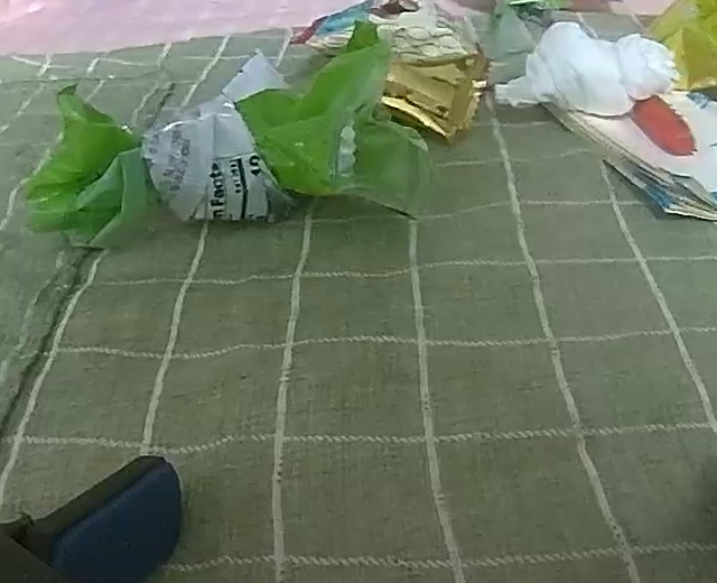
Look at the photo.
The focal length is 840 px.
What's the depth of the spot at pixel (409,392) in this frame in m?
0.182 meters.
Work out how far the spot at pixel (677,371) is from the spot at pixel (296,382). Answer in m.
0.085 meters or so.
dist the spot at pixel (177,396) to the spot at pixel (409,392) in m?
I'd say 0.051 meters.
